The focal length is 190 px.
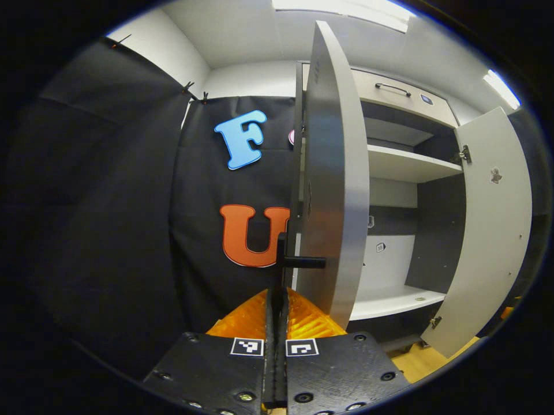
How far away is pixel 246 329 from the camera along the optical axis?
80mm

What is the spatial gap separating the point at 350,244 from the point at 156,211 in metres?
0.73

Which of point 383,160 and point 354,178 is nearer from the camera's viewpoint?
point 354,178

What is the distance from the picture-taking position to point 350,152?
105 mm

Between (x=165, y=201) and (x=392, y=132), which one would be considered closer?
(x=392, y=132)

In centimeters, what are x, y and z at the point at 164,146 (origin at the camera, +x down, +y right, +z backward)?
(-29.1, -46.9, -62.6)

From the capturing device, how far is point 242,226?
734 millimetres

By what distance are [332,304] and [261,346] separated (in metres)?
0.06

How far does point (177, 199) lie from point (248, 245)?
39.4 cm

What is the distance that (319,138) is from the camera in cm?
18.2

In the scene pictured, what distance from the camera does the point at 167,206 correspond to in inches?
26.72

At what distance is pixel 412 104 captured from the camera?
0.29 metres

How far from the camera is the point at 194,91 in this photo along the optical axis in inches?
29.44

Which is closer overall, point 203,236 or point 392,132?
point 392,132

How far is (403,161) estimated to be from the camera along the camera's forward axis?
325 mm

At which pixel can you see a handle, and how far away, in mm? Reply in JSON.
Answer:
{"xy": [392, 88], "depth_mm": 306}

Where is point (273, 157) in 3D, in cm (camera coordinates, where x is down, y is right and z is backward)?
(-24.2, -1.4, -76.0)

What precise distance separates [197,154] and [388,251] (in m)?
0.90
